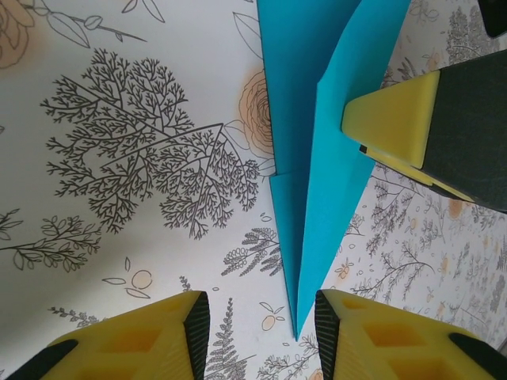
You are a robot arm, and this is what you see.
Relative to the jaws and in their own frame, the paper plane at x=317, y=158 is 0.025 meters right, 0.025 meters up and 0.059 meters forward.
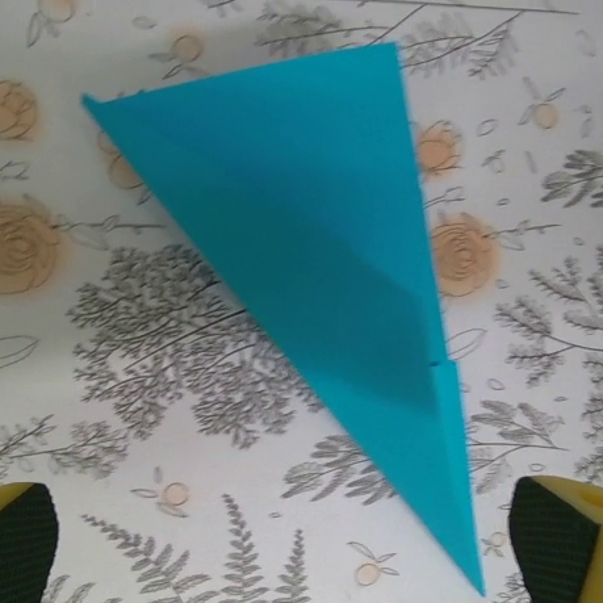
Relative to the jaws and in their own frame, the paper plane at x=333, y=237 is 0.018 meters right, 0.021 meters up and 0.095 meters forward.
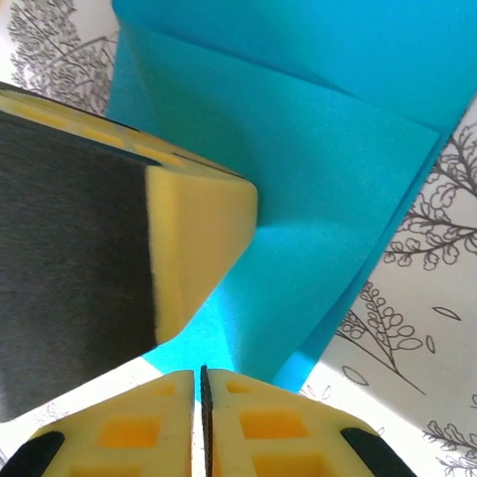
Relative to the jaws and in their own frame, the sheet at x=342, y=169 is 0.031 meters right, 0.050 meters up and 0.013 meters forward.
